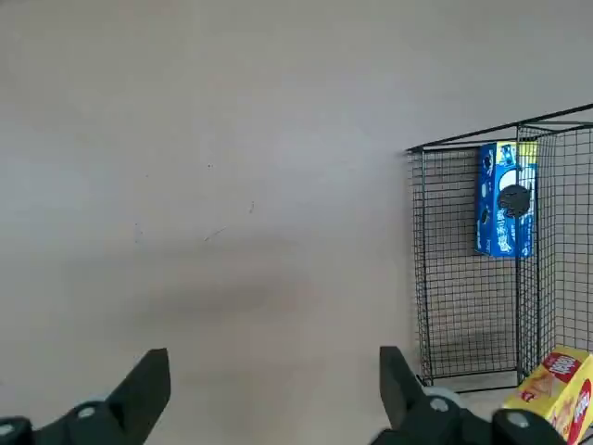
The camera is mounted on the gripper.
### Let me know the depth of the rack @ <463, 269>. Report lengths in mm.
approx. 605 mm

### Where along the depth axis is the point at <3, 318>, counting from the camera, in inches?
approx. 23.6 in

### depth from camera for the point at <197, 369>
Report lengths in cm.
approx. 61.5 cm

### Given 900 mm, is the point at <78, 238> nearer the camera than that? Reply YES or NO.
YES

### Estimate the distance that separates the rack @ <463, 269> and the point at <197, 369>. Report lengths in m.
approx. 0.485 m

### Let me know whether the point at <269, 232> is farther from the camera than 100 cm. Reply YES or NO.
NO

